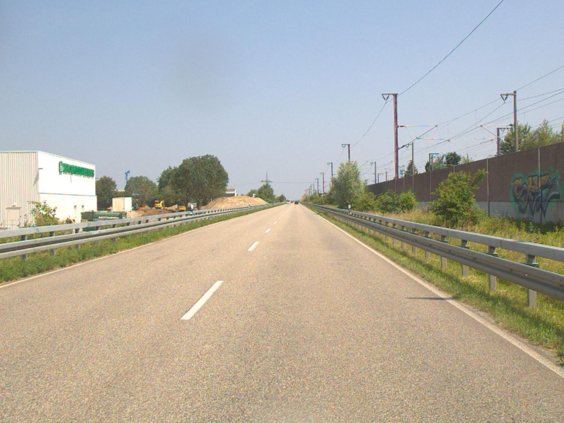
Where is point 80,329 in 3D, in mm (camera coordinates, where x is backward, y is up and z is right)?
(-7979, -1345, -2400)

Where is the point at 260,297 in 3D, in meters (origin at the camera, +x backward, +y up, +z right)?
(-10.73, -1.33, -0.35)

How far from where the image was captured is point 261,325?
324 inches

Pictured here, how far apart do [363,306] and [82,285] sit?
5.47 m

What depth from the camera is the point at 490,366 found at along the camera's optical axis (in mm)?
6102

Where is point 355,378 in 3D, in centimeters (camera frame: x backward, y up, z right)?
(-584, -142, 65)

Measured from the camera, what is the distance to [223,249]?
20.9 m

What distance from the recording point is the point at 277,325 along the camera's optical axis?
819 cm

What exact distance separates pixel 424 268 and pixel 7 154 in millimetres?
62263

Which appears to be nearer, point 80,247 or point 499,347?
point 499,347

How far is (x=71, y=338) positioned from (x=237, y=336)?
1864mm

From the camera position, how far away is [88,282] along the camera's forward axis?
41.9 ft

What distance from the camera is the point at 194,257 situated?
60.0ft

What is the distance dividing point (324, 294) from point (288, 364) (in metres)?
4.75

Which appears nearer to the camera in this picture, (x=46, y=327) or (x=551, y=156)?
(x=46, y=327)

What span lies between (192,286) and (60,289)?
2315mm

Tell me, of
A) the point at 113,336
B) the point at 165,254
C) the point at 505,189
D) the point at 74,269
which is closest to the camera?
the point at 113,336

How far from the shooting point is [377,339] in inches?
291

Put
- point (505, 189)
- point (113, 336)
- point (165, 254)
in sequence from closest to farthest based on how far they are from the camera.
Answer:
1. point (113, 336)
2. point (165, 254)
3. point (505, 189)

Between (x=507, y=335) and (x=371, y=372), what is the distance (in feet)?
8.04

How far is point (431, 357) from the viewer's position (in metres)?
6.49

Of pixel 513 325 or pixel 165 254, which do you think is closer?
pixel 513 325

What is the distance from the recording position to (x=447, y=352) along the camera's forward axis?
22.2 feet
